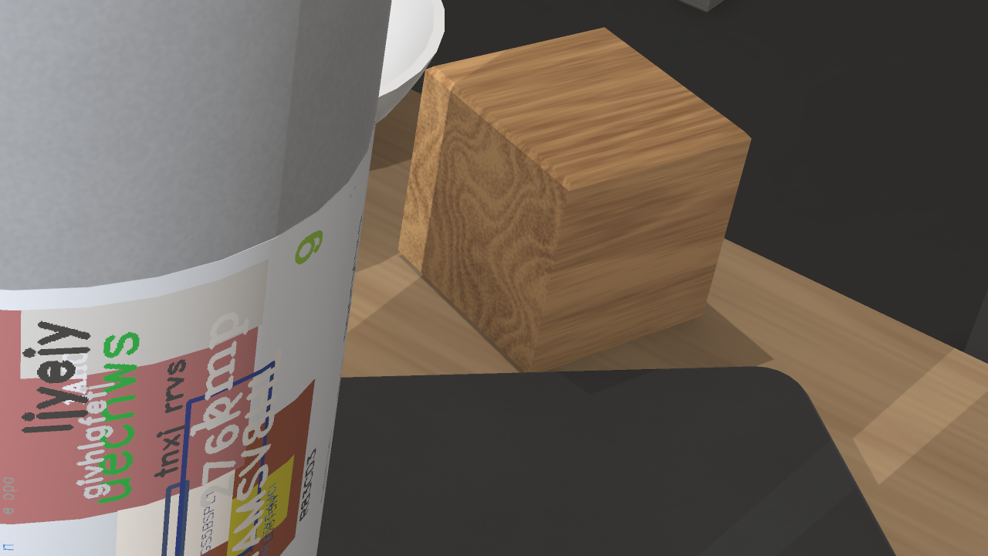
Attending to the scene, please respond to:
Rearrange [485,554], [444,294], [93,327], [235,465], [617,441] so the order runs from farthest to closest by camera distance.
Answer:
[444,294], [617,441], [485,554], [235,465], [93,327]

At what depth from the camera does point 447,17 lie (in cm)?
253.3

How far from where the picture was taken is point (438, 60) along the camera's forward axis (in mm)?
2433

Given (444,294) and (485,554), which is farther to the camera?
(444,294)

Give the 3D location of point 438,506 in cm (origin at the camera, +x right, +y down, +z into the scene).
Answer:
(-1.2, 4.8, 39.3)

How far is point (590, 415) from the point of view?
1.396 ft

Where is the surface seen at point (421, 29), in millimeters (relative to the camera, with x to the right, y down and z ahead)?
(-20, -68, 507)

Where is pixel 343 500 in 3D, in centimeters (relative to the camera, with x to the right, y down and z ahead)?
(-3.2, 4.7, 39.0)

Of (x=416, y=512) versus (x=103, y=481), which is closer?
(x=103, y=481)

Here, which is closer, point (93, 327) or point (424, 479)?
point (93, 327)

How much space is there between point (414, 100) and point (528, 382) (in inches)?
5.44

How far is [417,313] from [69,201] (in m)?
0.272

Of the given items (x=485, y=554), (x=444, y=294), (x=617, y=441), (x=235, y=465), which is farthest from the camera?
(x=444, y=294)

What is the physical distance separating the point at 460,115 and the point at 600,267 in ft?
0.160

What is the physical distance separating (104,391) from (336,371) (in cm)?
4.6

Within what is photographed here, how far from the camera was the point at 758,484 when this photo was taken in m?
0.415

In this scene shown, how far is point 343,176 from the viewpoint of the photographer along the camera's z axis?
0.219 meters

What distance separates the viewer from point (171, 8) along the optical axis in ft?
0.594

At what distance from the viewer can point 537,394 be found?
42.9cm

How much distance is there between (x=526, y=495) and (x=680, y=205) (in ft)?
0.280

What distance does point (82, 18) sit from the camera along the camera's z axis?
0.583ft

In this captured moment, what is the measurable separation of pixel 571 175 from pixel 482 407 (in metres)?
0.056

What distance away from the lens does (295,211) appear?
8.29 inches
